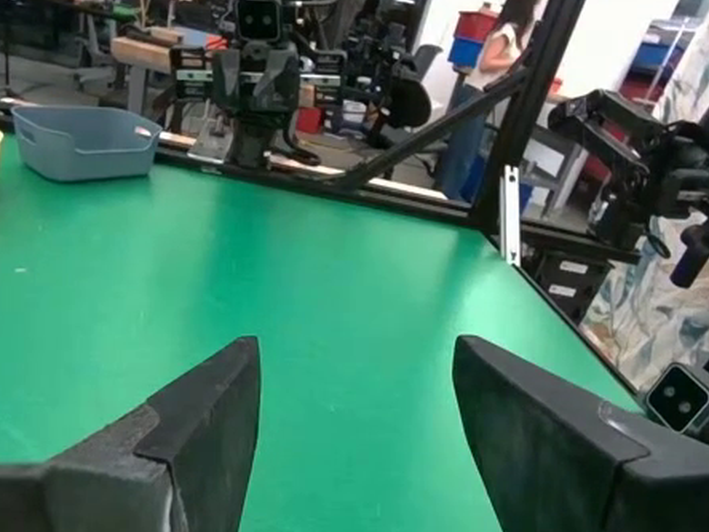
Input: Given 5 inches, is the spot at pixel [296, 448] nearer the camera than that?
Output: No
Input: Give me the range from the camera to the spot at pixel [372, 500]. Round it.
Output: 12 inches
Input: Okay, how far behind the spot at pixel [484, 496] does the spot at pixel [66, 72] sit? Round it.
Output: 129 inches
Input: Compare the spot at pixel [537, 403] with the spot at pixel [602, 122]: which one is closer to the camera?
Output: The spot at pixel [537, 403]
